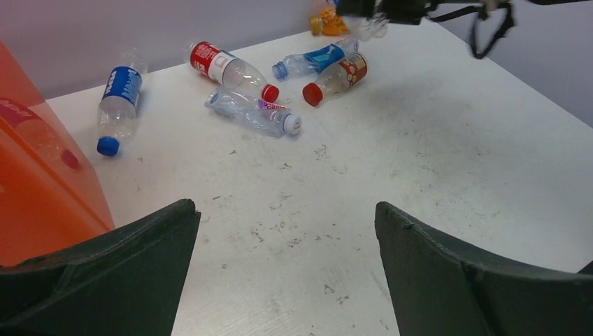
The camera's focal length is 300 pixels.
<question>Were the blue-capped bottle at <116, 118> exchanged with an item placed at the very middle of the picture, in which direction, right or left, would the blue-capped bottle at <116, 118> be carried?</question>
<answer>Right</answer>
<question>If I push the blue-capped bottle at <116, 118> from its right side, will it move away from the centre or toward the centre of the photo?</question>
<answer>Away from the centre</answer>
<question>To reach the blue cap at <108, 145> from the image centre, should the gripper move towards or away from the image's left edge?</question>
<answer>Towards</answer>
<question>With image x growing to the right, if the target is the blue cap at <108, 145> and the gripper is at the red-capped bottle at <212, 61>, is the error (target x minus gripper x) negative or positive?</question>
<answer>Negative</answer>
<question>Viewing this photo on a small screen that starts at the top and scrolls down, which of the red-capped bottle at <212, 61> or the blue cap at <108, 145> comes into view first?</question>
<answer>The red-capped bottle</answer>
